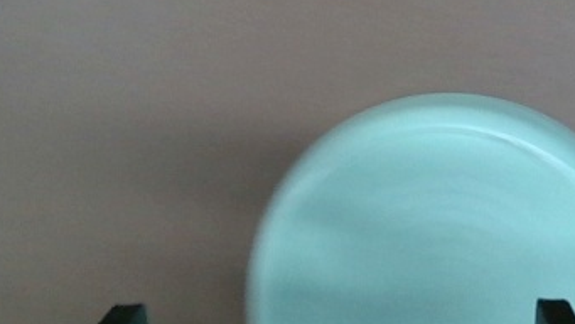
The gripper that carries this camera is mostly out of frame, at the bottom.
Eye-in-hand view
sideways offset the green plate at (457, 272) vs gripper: right 41 mm
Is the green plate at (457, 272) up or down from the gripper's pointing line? down
